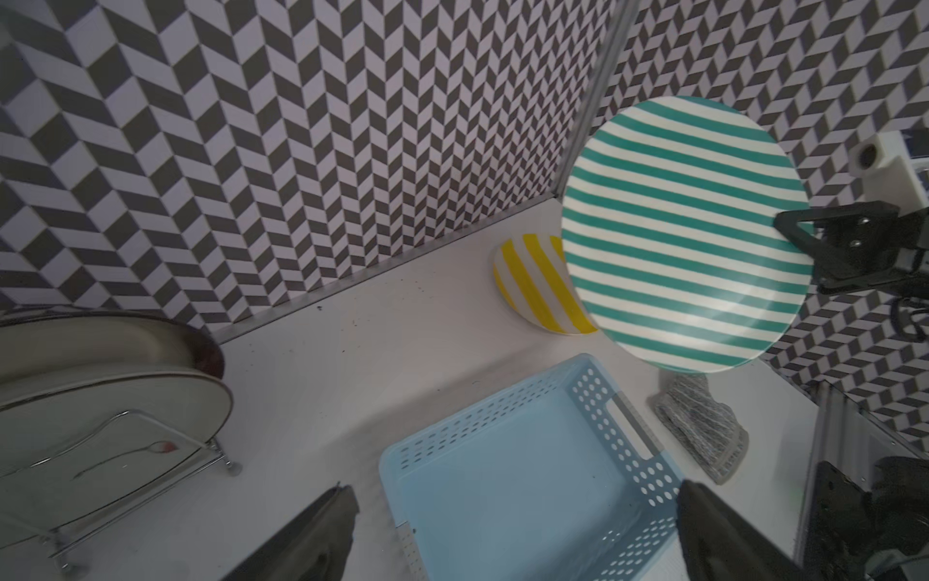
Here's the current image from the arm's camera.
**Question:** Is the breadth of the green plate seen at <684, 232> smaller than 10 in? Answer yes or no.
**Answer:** yes

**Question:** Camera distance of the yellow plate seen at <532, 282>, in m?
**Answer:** 0.642 m

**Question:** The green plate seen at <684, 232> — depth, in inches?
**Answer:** 12.3 in

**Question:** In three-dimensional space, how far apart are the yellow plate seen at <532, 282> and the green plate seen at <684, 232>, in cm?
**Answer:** 34.5 cm

